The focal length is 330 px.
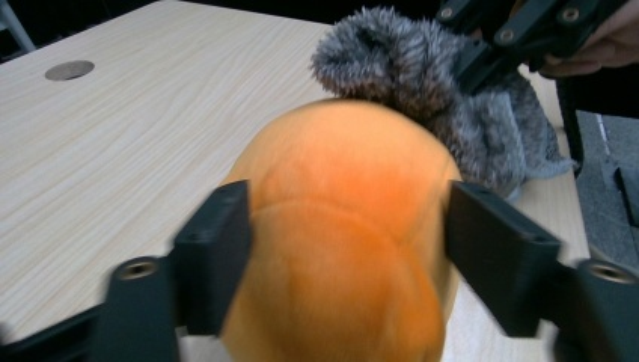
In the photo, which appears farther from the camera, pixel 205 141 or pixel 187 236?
pixel 205 141

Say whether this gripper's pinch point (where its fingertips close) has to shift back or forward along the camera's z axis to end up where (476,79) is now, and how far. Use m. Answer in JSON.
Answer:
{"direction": "forward", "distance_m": 0.026}

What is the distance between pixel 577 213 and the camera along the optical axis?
0.231m

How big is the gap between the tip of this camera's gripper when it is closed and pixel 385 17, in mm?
74

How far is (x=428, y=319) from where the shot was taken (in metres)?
0.081

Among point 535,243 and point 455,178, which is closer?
point 535,243

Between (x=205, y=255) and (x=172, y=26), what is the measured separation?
0.494 meters

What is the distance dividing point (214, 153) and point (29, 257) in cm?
13.5

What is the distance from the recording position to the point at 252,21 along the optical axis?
476mm

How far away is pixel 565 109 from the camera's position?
0.316 m

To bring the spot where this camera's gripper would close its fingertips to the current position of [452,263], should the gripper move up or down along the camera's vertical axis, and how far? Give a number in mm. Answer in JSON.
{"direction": "down", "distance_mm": 18}

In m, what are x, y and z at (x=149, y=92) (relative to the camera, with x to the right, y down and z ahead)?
(-0.173, -0.091, 0.335)

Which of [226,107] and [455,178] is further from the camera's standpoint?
[226,107]

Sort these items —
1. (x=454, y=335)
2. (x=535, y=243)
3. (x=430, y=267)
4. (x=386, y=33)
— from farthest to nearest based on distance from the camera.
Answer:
(x=454, y=335), (x=386, y=33), (x=430, y=267), (x=535, y=243)

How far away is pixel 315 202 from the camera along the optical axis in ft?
0.285

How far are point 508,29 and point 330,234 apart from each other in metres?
0.119

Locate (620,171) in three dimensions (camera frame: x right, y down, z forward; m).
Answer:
(1.100, -0.034, 1.179)

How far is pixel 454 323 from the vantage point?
17.4 centimetres

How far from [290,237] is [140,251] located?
159mm

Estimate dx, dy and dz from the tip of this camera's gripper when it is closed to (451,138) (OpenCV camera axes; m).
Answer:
(0.045, -0.024, 0.024)

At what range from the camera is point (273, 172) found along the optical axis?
95 mm

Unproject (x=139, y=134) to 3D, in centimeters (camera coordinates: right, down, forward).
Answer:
(-15.7, -4.0, 28.5)

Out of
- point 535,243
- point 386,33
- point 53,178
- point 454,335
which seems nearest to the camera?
point 535,243

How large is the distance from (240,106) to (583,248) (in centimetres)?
29.5

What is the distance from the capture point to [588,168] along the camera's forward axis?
120.2cm

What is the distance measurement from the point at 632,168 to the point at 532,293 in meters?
1.584

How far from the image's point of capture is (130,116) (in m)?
0.305
